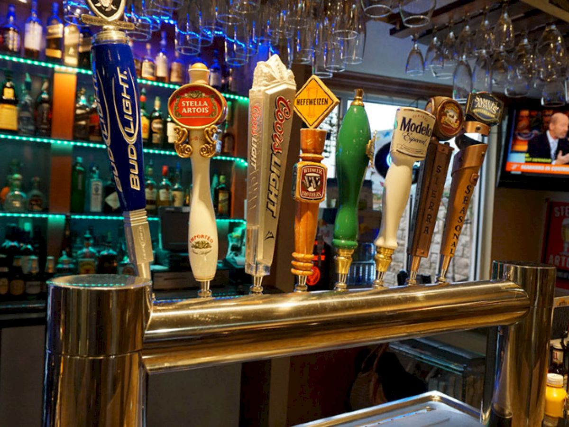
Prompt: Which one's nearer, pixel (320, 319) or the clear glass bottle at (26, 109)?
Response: Pixel (320, 319), it seems.

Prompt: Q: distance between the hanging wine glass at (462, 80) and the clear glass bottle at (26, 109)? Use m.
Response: Approximately 1.92 m.

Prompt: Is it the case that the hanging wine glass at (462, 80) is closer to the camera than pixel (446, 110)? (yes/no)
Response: No.

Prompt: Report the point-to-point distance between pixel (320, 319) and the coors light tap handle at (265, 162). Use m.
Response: approx 0.23 m

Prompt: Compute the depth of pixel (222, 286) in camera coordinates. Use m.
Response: 3.85 m, roughly.

